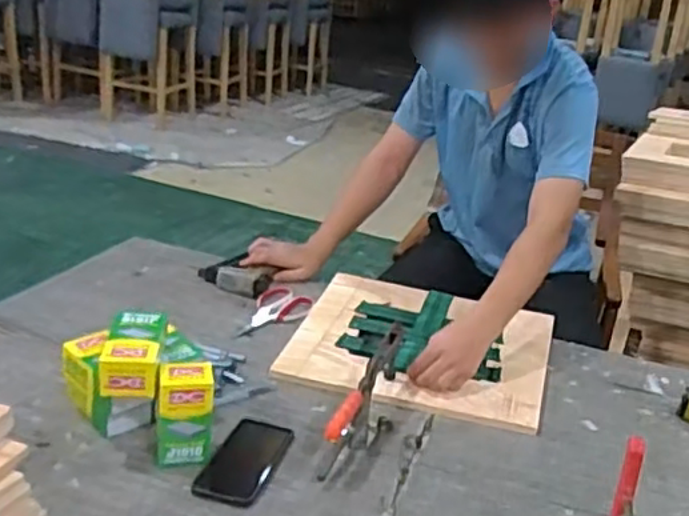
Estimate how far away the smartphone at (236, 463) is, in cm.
98.1
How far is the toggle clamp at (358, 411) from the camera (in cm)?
106.7
